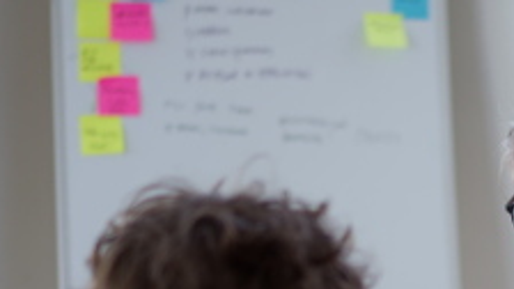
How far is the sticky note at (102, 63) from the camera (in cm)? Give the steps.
Edge pixels: (77, 61), (121, 61)
True size ≈ 8.5 cm
Size in pixels = 121 - 77 = 44 px
Focal length ≈ 1670 px
Distance = focal length × true size / size in pixels = 1670 × 8.5 / 44 = 322.6 cm
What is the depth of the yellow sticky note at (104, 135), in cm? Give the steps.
Edge pixels: (78, 135), (124, 135)
True size ≈ 8.9 cm
Size in pixels = 124 - 78 = 46 px
Distance = focal length × true size / size in pixels = 1670 × 8.9 / 46 = 323.1 cm
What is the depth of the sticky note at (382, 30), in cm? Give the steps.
Edge pixels: (362, 30), (406, 30)
True size ≈ 9.0 cm
Size in pixels = 406 - 362 = 44 px
Distance = focal length × true size / size in pixels = 1670 × 9.0 / 44 = 341.6 cm
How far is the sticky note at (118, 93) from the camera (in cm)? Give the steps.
Edge pixels: (96, 96), (140, 96)
True size ≈ 8.7 cm
Size in pixels = 140 - 96 = 44 px
Distance = focal length × true size / size in pixels = 1670 × 8.7 / 44 = 330.2 cm
